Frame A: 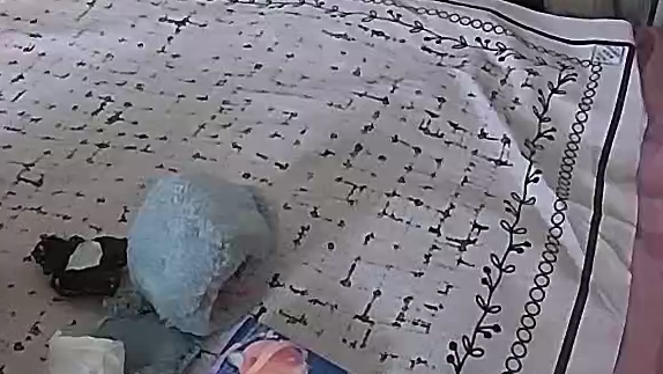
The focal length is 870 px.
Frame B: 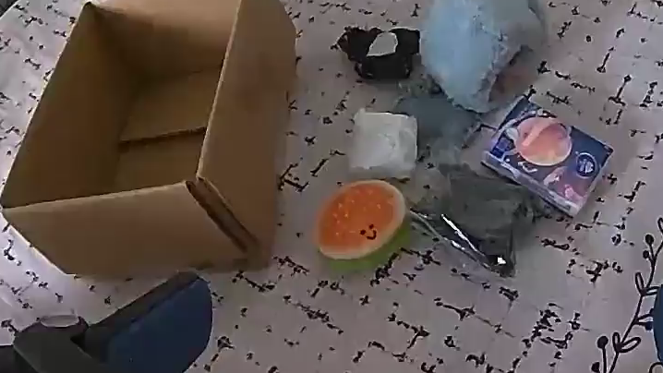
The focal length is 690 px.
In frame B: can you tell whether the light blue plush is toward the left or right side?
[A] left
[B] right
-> [B] right
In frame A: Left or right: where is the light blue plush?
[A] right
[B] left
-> [B] left
